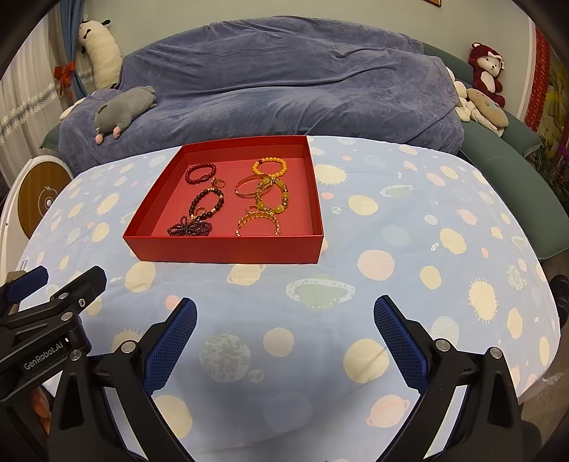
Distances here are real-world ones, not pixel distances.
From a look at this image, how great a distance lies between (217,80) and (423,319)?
1357mm

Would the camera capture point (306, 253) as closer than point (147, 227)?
Yes

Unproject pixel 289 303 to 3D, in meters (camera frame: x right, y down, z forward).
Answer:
(0.004, 0.066, 0.221)

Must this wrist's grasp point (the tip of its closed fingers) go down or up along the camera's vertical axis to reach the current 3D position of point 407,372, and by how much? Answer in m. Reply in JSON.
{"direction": "down", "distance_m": 0.017}

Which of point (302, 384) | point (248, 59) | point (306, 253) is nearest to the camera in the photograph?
point (302, 384)

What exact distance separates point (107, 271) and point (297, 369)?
0.949ft

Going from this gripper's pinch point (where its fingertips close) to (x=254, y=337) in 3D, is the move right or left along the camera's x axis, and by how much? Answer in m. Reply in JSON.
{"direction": "left", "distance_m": 0.032}

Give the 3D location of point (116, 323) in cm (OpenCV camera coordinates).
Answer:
(-20.6, 10.3, 19.5)

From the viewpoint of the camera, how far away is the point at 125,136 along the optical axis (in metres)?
0.767

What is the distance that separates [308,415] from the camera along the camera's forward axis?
0.147 metres

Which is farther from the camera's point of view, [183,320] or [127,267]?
[127,267]

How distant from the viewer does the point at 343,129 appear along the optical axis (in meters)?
0.815

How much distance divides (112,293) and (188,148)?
11.58 inches

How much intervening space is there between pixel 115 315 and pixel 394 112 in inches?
44.38

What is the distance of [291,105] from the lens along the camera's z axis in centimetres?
78.4

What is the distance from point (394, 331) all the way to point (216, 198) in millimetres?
309

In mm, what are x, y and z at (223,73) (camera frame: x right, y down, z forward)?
(-348, -929, 942)

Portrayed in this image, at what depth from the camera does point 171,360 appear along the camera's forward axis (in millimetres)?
75

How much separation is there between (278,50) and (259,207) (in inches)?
45.48

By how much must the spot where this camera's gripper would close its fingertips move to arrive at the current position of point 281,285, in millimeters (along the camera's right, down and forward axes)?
(-5, 14, 105)

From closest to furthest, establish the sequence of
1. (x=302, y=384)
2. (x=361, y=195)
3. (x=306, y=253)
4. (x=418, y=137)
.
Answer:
(x=302, y=384), (x=306, y=253), (x=361, y=195), (x=418, y=137)

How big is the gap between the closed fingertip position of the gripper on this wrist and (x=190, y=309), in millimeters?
57

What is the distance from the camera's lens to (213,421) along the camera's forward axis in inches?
5.55

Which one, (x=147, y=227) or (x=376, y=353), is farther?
(x=147, y=227)

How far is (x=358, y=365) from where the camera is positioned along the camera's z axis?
0.176 m

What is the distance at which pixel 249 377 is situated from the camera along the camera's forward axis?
0.566 feet

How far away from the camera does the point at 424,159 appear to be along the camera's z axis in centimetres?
42.2
